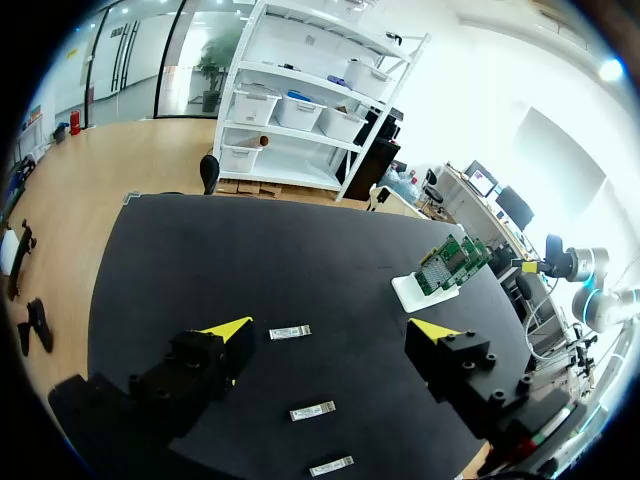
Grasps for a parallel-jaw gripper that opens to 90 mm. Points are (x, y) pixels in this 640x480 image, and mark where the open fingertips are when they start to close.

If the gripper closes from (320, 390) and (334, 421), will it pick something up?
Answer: Yes

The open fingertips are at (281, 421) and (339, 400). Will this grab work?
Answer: Yes

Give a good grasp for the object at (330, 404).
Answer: [[307, 398], [315, 423]]

